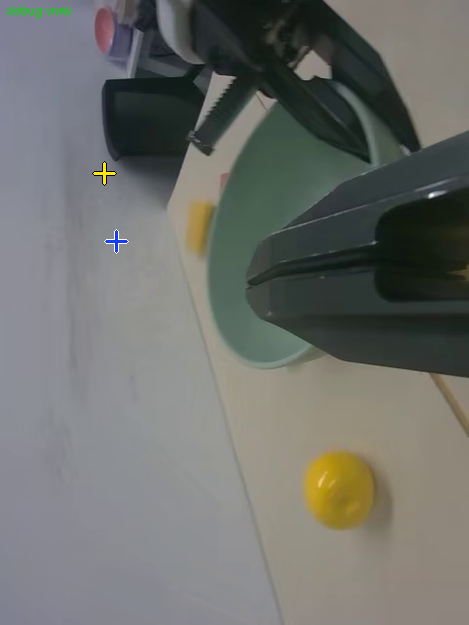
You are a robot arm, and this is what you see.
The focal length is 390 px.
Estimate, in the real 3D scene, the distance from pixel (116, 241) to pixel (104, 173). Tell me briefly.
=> The direct distance between pixel (116, 241) and pixel (104, 173) works out to 22.2 cm.
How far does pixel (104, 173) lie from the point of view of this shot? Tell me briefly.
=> The camera sees pixel (104, 173) at a depth of 91.3 cm.
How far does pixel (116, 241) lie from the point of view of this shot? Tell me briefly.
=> From the lens, pixel (116, 241) is about 80.7 cm away.
